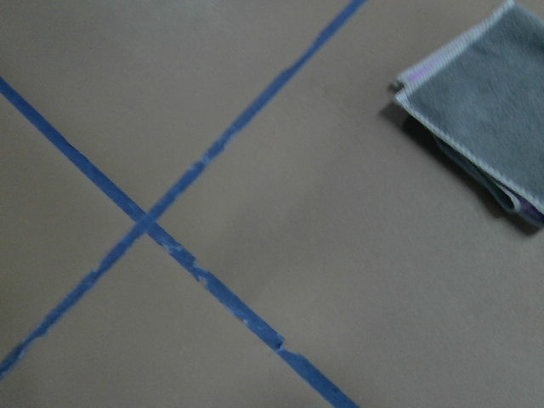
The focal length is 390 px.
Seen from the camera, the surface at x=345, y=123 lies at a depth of 28.8cm.
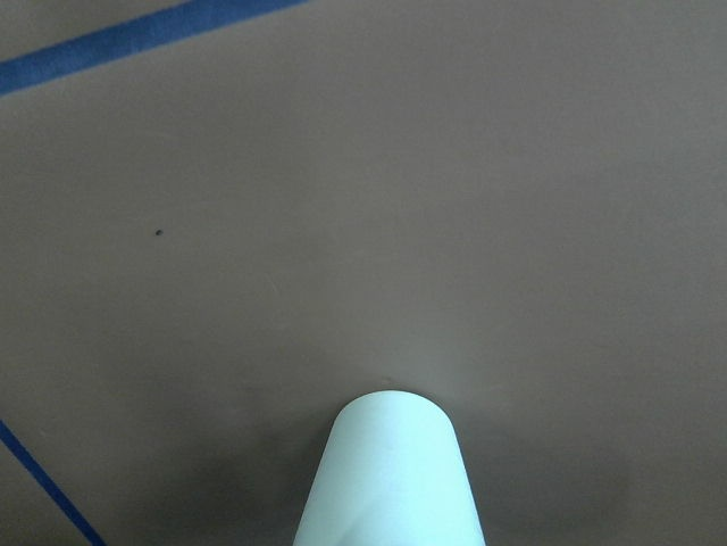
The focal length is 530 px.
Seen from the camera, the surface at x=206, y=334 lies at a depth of 19.8cm.
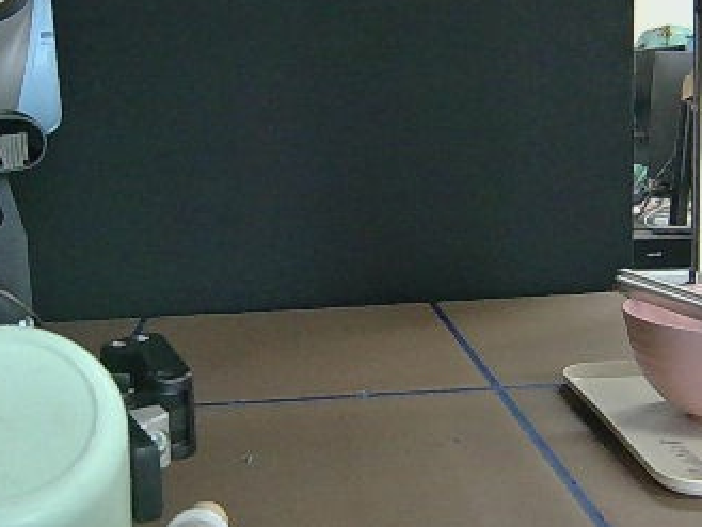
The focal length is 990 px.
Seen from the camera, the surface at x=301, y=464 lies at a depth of 80.7cm.
